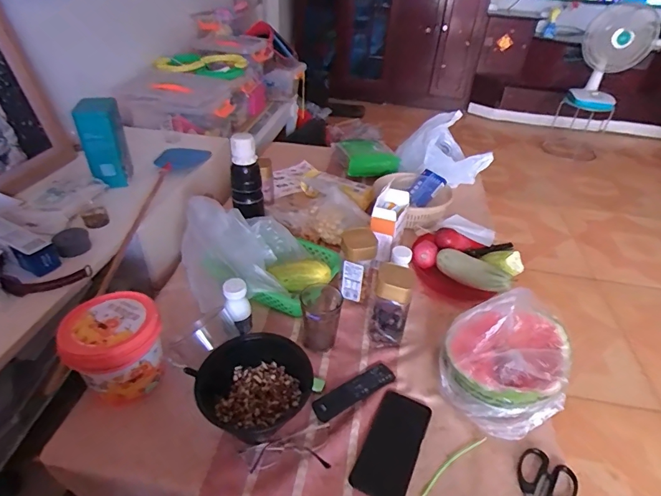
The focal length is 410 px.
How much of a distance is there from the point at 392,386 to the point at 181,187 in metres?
0.657

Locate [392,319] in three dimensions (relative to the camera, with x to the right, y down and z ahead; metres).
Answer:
(0.113, 0.131, 0.741)

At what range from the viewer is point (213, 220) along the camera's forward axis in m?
0.798

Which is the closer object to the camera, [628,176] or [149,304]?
[149,304]

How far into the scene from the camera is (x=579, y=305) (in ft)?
4.695

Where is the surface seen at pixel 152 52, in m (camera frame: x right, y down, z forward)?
(-0.666, -0.733, 1.524)

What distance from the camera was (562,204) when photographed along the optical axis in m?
2.074

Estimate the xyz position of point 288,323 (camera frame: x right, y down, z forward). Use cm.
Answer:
(-8.2, 14.5, 78.8)

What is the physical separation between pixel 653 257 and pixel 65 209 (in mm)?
2162

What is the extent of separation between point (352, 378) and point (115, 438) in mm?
362

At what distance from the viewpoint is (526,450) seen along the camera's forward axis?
0.600 m

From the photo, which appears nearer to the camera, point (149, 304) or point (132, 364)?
point (132, 364)

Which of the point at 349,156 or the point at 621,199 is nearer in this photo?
the point at 349,156

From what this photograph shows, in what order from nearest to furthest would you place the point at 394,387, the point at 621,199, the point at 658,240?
the point at 394,387, the point at 658,240, the point at 621,199

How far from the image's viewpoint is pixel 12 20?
3.152ft

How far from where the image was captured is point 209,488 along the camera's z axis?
1.770 ft

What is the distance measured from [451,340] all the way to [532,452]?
19.3 cm

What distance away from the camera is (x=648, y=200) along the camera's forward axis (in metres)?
2.110

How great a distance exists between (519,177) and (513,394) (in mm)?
1780

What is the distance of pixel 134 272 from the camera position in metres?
0.850

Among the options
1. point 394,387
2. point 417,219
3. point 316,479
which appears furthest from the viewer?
point 417,219

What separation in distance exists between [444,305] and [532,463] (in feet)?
1.018

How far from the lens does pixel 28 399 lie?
2.220 ft
